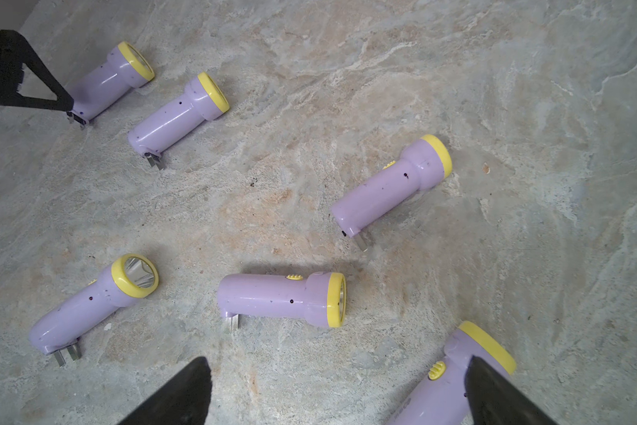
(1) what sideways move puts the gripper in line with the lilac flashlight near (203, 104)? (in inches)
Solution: It's 6.4 inches left.
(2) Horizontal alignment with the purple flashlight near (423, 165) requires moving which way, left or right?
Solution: I'm going with right.
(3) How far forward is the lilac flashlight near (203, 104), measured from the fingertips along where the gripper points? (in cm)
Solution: 27.6 centimetres ahead.
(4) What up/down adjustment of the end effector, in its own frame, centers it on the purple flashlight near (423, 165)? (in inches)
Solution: It's 0.8 inches up in the gripper's frame.
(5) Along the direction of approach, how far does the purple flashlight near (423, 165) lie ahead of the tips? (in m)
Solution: Estimated 0.180 metres.
